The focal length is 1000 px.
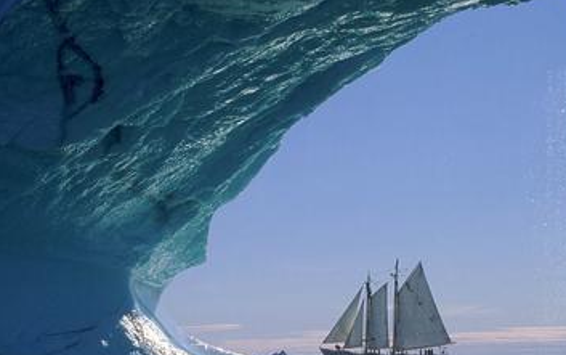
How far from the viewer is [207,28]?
56.1 feet

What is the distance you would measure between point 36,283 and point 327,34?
8.07 meters

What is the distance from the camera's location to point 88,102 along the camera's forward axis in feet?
57.9

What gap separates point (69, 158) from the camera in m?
18.8

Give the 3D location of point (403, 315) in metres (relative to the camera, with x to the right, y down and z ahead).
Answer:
(6.96, 7.99, 57.27)

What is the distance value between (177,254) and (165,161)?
601 centimetres

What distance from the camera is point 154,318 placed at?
991 inches

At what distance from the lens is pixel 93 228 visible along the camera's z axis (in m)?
21.6

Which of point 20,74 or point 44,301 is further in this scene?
point 44,301

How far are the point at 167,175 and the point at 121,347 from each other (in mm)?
3837

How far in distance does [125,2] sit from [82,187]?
5088mm

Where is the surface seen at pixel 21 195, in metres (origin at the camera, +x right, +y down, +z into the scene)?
(-4.89, 0.34, 19.12)

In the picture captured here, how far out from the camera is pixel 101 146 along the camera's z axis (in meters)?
19.2

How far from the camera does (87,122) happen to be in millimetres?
17934

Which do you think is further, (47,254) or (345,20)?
(47,254)

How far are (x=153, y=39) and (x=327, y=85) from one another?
4.34m

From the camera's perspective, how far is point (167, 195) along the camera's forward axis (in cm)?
2225

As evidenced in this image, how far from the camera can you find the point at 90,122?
18.0 meters

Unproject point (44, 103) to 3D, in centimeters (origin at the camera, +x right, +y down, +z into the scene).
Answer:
(-408, -126, 1749)

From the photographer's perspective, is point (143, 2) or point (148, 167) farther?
point (148, 167)

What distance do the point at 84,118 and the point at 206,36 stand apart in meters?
2.64
